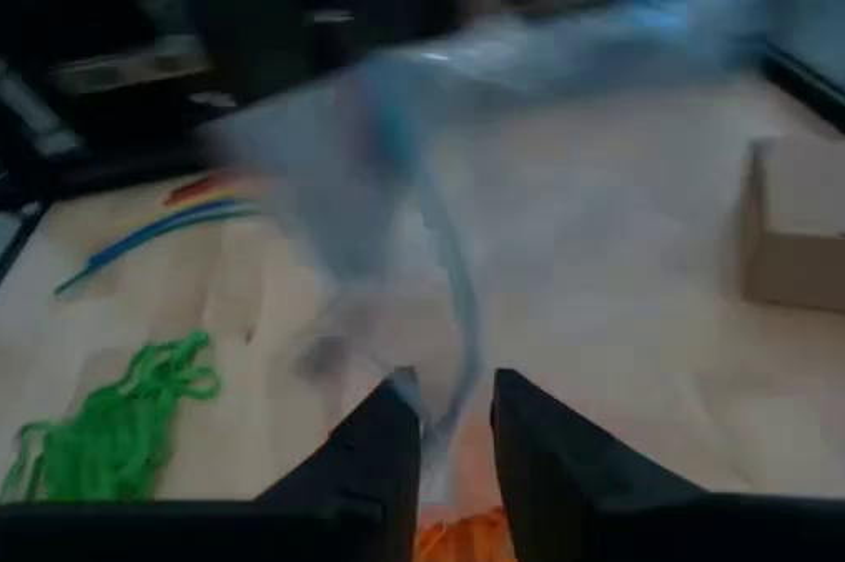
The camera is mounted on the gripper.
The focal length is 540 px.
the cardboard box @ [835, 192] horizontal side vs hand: right
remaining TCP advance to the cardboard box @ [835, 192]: 0.21 meters
